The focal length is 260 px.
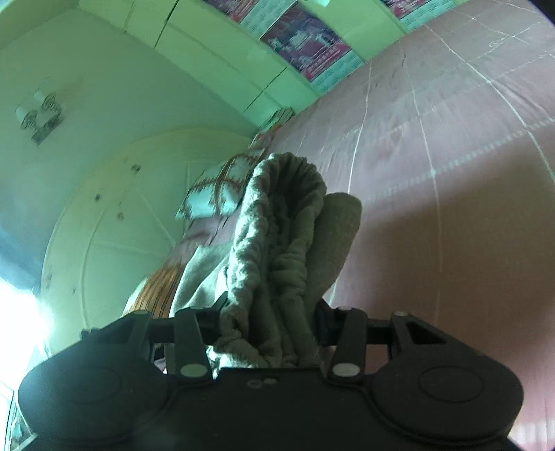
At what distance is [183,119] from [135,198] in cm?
65.9

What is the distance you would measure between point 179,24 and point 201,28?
0.605 ft

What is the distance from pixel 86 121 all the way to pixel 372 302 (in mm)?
1644

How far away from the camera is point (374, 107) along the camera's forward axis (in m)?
0.535

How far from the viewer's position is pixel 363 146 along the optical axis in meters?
0.468

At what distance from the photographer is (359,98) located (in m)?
0.649

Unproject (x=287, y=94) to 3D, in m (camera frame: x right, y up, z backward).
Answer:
(0.104, 0.980, -1.595)

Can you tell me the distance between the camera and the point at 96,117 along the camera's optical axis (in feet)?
3.772

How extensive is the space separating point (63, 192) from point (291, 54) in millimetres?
1553

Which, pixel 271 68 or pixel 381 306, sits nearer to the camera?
pixel 381 306

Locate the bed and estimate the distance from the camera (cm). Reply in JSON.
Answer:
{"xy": [451, 179], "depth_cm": 25.2}

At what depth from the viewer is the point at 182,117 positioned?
150.0 cm

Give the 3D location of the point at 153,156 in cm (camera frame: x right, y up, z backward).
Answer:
(-67.2, 45.2, -130.8)

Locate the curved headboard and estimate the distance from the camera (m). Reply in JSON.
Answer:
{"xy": [103, 222], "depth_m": 1.070}

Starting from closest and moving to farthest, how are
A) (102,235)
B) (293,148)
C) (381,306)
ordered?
(381,306) → (293,148) → (102,235)

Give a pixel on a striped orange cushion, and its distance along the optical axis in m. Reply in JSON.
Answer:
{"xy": [156, 291], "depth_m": 0.764}

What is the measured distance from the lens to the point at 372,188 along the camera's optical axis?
374 mm

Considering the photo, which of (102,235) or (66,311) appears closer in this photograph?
(66,311)

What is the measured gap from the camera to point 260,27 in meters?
1.225

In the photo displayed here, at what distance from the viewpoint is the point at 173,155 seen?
54.26 inches

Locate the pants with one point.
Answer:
(277, 250)
